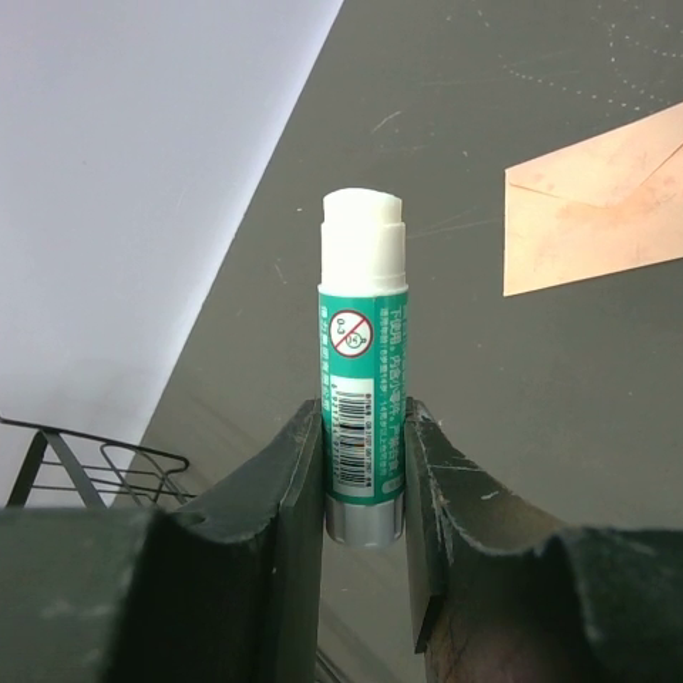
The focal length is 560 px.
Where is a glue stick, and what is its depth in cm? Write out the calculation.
Pixel: (362, 288)
Endpoints: (358, 545), (365, 189)
Span in pixels = sqrt((365 - 358)**2 + (545 - 189)**2) = 356 px
True span ~ 7.8 cm
Depth = focal length * true span / span in pixels = 560 * 7.8 / 356 = 12.3 cm
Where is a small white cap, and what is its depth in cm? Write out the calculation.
Pixel: (362, 219)
Endpoints: (363, 189), (363, 295)
Span in pixels = 295 - 189 = 106 px
True span ~ 2.1 cm
Depth = focal length * true span / span in pixels = 560 * 2.1 / 106 = 11.1 cm
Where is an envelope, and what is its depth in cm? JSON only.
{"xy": [662, 188], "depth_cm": 35.1}
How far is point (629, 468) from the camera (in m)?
0.312
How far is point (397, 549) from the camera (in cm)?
39.5
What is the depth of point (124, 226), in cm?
66.7
